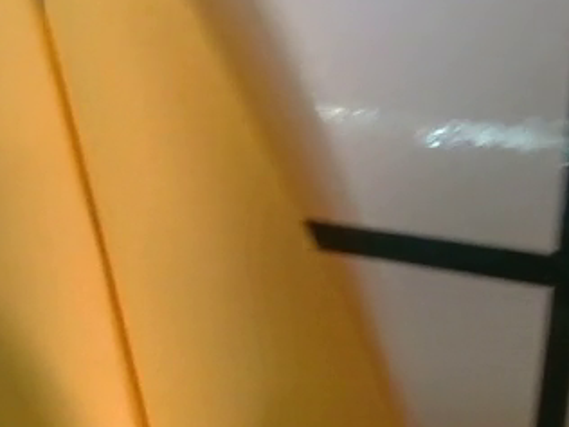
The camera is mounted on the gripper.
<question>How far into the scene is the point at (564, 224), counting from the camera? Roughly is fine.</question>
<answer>around 8 cm</answer>
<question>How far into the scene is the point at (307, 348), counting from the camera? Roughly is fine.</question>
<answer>around 9 cm</answer>
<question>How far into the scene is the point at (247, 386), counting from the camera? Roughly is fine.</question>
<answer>around 10 cm</answer>
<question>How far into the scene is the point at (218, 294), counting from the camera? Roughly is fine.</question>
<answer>around 10 cm</answer>
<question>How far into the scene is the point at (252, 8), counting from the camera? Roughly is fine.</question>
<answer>around 10 cm</answer>
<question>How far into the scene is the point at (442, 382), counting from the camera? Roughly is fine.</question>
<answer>around 9 cm</answer>
